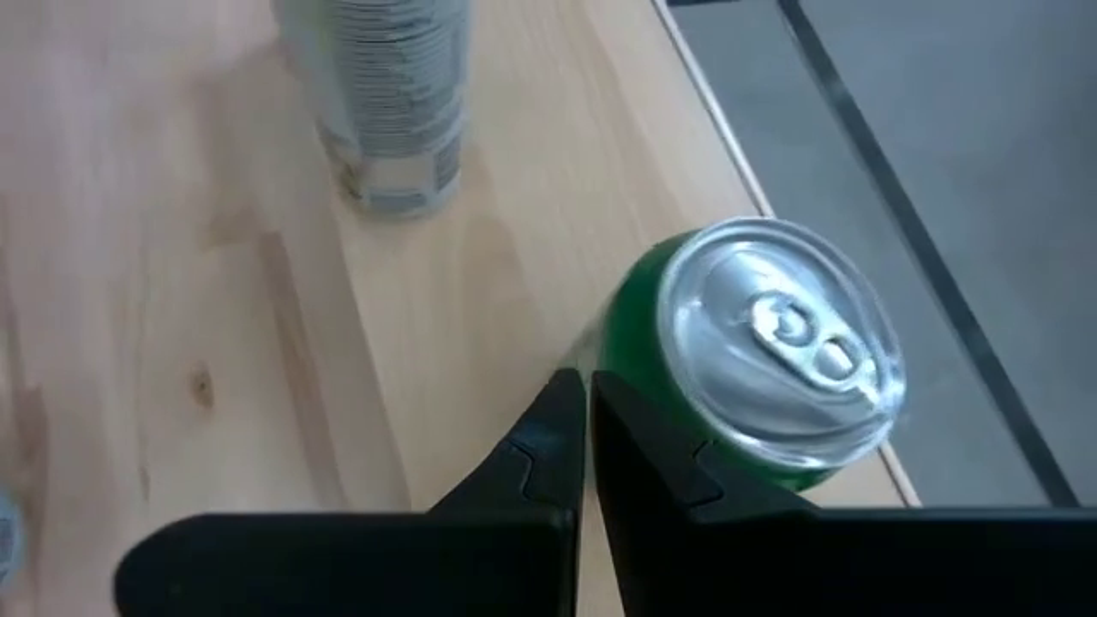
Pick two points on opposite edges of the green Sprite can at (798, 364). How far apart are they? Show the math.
Actual size ≈ 6.2 cm
Edges: (642, 256), (890, 428)
Size in the image = √((890 − 642)² + (428 − 256)²) = 302 px
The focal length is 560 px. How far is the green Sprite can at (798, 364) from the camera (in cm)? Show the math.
Distance = focal length × actual size / size in the image = 560 × 6.2 / 302 = 11.5 cm
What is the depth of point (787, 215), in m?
1.334
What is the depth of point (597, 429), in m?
0.093
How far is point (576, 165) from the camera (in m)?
0.266
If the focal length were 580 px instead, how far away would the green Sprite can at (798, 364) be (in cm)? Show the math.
Distance = focal length × actual size / size in the image = 580 × 6.2 / 302 = 11.9 cm
